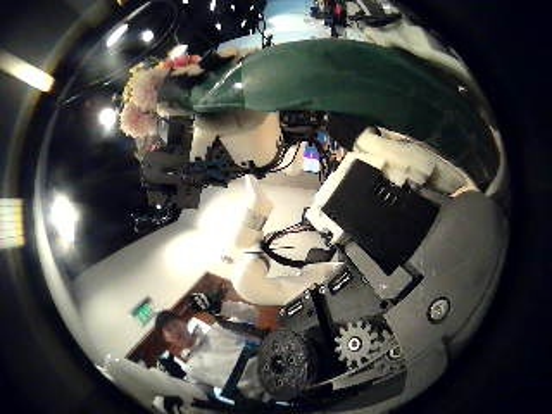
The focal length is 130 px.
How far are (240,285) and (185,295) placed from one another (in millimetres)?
1501

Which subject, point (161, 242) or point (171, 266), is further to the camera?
point (161, 242)

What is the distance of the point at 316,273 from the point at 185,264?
1906mm

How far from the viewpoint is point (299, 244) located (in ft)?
6.584

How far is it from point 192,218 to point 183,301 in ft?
5.521

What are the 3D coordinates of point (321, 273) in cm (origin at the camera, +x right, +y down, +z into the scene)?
(16.5, 23.1, 38.5)

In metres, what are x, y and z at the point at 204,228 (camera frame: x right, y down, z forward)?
(-1.249, 0.456, 2.230)

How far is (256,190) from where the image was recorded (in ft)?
1.125

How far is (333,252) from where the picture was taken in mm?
1471

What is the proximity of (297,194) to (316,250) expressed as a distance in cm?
140.5

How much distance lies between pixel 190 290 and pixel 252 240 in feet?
4.949

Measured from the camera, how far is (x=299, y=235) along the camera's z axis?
2119mm

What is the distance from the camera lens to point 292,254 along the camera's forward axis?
73.87 inches

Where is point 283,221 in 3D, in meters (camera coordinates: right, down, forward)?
(0.207, 0.310, 2.263)

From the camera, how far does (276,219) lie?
227.9cm

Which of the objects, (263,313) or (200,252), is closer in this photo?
(263,313)

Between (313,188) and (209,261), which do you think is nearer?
(209,261)

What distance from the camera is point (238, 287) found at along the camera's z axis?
308 mm

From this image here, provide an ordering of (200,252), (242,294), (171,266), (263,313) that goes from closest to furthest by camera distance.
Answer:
(242,294) < (263,313) < (171,266) < (200,252)

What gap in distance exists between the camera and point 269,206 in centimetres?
36.3

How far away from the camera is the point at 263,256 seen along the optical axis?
388 mm

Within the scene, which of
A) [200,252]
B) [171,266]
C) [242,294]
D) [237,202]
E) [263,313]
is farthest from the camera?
[237,202]

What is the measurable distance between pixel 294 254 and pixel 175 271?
1.735 m
